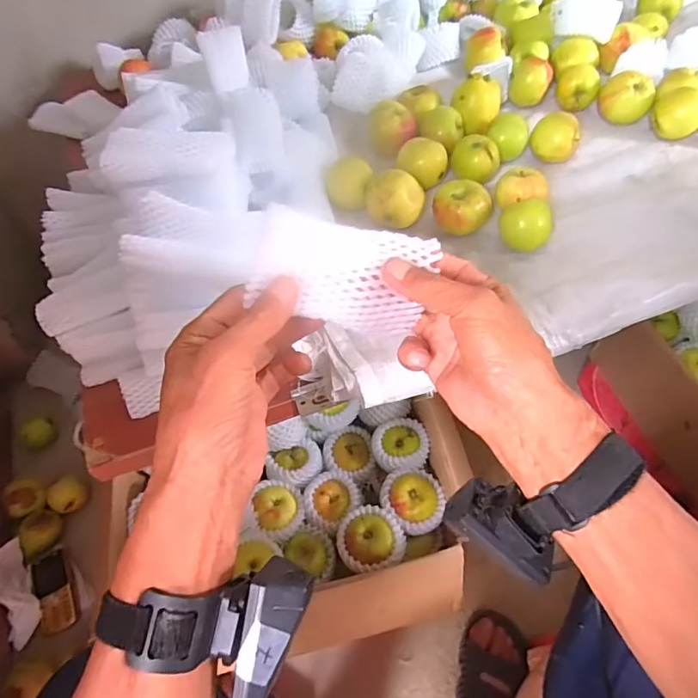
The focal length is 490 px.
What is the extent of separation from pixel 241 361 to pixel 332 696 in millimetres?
628

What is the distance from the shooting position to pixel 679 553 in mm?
262

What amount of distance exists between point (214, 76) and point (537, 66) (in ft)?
1.487

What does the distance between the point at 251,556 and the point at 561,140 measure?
2.108 feet

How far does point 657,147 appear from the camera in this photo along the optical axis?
670 millimetres

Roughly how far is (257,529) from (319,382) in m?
0.250

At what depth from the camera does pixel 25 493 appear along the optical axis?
791 millimetres

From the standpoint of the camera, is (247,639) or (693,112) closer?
(247,639)

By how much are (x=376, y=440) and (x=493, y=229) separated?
312mm

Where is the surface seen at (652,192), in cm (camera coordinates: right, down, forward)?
(39.3, -20.2, 63.6)

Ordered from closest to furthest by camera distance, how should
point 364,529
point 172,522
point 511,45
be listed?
point 172,522
point 364,529
point 511,45

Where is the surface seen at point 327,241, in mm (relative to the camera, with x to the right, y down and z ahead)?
(-14, -70, 323)

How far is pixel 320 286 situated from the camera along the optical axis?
12.86 inches

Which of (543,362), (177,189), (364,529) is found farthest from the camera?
(364,529)

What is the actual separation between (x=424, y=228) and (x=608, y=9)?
452 mm

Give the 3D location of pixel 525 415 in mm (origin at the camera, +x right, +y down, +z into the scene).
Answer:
(102, 38, 283)

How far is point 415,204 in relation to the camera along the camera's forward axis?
574 mm

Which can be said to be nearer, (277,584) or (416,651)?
(277,584)

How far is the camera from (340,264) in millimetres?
326

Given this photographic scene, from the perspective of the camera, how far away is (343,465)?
2.216 ft

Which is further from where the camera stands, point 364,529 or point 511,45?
point 511,45

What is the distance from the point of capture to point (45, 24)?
0.857m

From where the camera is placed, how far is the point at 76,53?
0.890 meters
